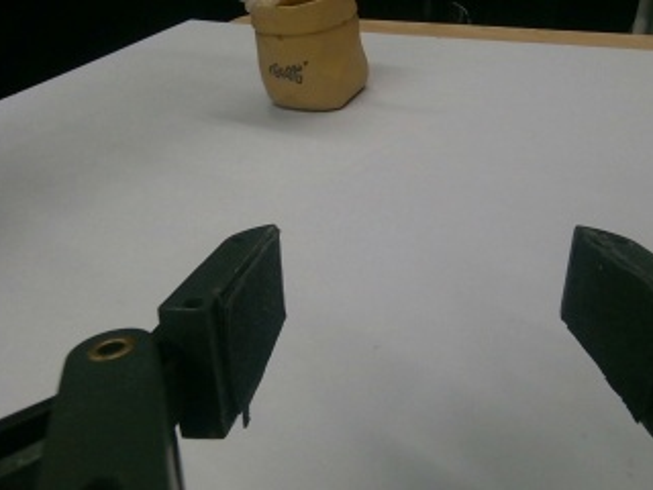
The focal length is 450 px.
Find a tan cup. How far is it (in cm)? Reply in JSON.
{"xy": [313, 62], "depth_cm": 31.2}
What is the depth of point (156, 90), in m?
0.429
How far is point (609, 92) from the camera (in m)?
0.298
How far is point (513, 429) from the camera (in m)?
0.143
